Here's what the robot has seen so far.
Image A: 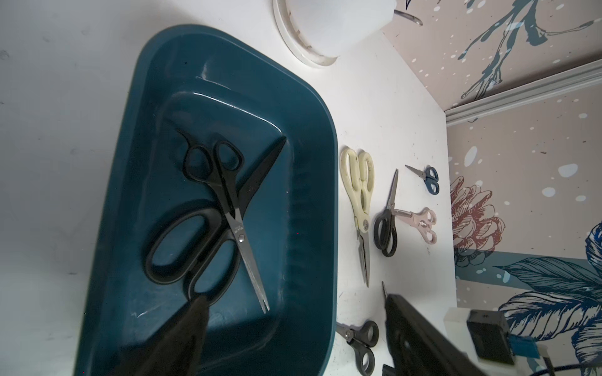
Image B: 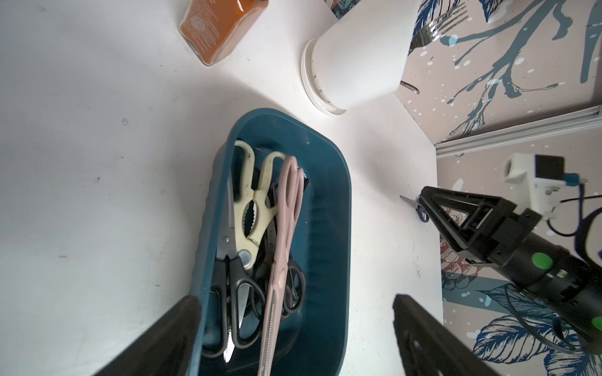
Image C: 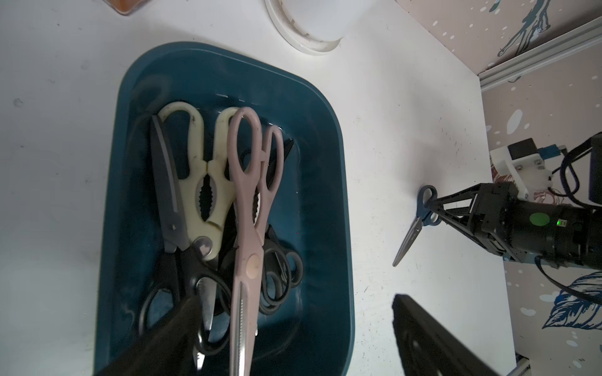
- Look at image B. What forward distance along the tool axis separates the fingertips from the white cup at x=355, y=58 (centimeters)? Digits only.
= 24.0
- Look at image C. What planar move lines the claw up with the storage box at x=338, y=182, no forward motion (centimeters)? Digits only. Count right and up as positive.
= (3.7, 0.1)
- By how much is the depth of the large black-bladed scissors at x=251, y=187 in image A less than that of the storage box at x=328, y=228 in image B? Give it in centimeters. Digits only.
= 6.3
